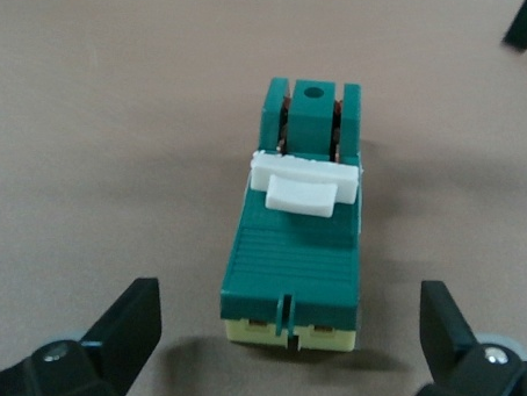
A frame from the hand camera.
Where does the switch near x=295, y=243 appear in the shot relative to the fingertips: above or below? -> above
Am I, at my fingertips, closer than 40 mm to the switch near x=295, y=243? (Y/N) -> Y
